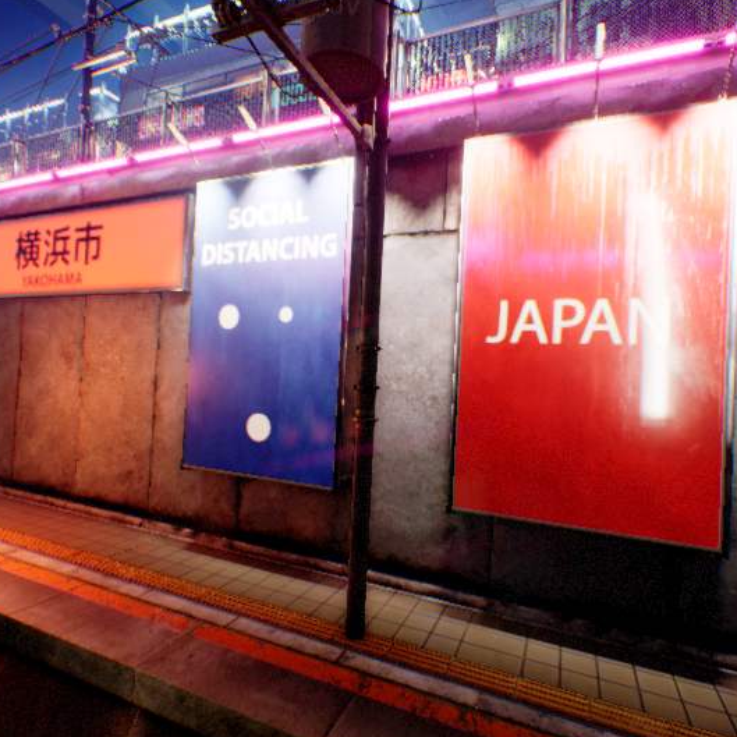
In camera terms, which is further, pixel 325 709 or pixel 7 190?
pixel 7 190

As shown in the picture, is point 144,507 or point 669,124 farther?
point 144,507

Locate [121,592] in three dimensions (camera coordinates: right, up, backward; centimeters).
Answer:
(-307, -280, -565)

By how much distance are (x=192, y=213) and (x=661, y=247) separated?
23.1 ft

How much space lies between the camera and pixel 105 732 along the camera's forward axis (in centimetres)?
431

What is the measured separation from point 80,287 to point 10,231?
8.88 feet

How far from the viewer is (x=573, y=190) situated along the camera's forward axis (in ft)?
15.7

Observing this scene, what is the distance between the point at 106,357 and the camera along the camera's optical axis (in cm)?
874

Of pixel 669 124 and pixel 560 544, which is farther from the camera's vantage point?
pixel 560 544

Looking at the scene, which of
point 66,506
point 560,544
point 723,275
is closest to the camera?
point 723,275

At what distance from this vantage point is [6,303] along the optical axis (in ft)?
33.3

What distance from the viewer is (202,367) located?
6.84 metres

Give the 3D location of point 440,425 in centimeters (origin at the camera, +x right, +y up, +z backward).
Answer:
(98, -77, -596)

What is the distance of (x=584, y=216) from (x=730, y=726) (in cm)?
486

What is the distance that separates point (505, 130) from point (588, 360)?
10.2ft

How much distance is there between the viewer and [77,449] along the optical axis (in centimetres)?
899

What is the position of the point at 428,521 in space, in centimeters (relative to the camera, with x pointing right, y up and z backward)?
(82, -207, -598)

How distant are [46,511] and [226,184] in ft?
22.8

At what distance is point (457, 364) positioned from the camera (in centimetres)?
524

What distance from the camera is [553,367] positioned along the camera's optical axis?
4781 millimetres

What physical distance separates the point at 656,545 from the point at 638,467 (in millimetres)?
1204

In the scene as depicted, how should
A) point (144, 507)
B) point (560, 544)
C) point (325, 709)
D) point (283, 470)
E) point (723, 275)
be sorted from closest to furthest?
point (325, 709) < point (723, 275) < point (560, 544) < point (283, 470) < point (144, 507)

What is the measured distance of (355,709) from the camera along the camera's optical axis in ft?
12.4
